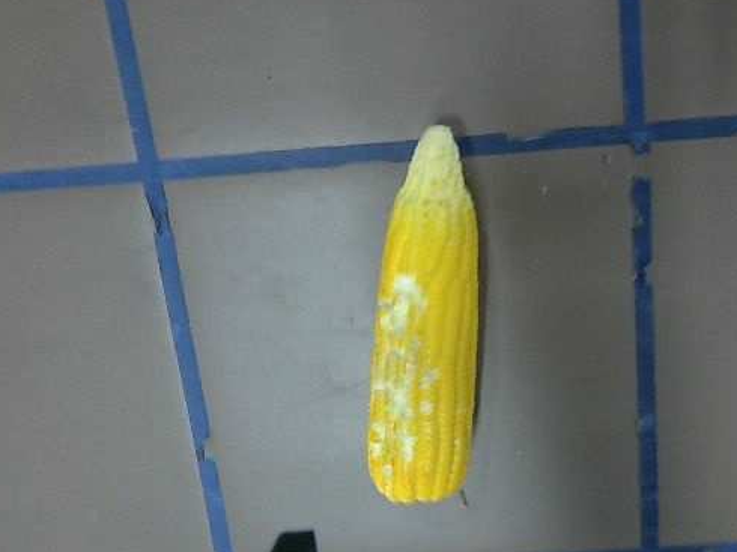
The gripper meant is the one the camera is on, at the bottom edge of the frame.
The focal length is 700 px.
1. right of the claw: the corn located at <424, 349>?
no
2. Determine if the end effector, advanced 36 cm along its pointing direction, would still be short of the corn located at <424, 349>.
no
